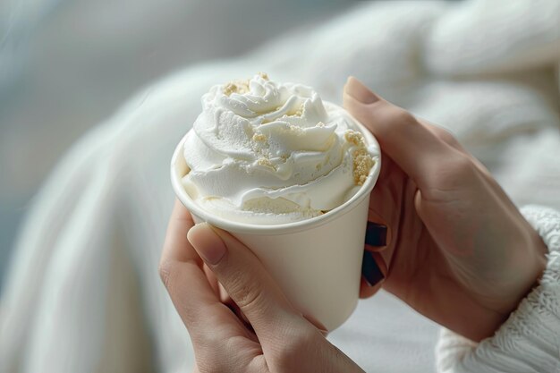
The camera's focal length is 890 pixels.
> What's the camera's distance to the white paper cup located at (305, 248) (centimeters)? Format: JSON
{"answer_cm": 36.9}
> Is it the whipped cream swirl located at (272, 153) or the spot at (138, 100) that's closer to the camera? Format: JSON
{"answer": "whipped cream swirl located at (272, 153)"}
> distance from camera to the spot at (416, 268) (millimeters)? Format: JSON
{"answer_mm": 492}
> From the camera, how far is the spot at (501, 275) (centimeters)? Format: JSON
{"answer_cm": 43.4}
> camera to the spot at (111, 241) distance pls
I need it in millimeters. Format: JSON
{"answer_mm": 475}
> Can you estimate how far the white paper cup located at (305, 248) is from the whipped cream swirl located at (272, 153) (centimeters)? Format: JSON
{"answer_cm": 4.2}
